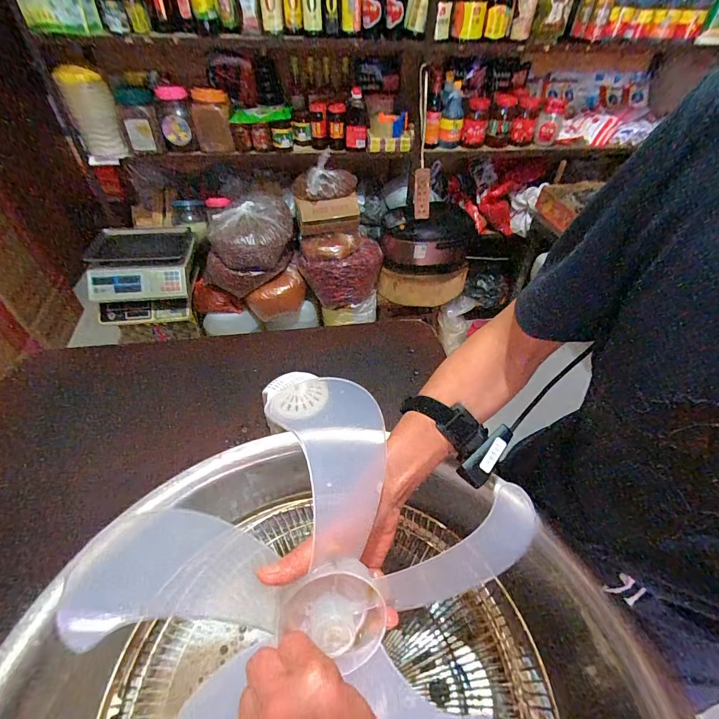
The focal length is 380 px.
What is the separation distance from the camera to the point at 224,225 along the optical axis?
1274 millimetres

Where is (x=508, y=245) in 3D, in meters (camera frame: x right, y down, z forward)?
(0.667, -0.510, 1.690)

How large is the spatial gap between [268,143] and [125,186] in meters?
0.60

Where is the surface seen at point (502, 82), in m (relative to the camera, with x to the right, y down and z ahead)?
(0.504, -0.976, 1.330)

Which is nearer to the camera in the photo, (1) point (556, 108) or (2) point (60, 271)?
(1) point (556, 108)

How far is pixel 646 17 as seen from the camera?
1136 mm

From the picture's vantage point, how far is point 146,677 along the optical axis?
1.447 ft

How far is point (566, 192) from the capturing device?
4.310 feet

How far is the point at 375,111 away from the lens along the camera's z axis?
51.40 inches

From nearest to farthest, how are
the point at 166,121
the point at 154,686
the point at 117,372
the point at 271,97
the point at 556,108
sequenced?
the point at 154,686 < the point at 117,372 < the point at 166,121 < the point at 556,108 < the point at 271,97

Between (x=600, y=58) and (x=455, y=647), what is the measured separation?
1.63 metres

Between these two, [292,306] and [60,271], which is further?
[60,271]

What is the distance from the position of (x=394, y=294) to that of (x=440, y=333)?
0.909ft

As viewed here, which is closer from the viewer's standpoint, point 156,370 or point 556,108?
point 156,370

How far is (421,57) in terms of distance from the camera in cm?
117.1

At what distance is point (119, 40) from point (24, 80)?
326 millimetres

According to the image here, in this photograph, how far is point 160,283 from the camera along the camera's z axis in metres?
1.30

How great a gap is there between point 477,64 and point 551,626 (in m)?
1.53

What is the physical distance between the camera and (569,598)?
41.9cm

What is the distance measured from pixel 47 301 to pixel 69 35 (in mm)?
1039

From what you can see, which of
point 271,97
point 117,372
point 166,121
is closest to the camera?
point 117,372

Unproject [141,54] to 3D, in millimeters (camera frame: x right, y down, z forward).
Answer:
(-677, -948, 1176)

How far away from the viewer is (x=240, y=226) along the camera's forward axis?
127.3cm
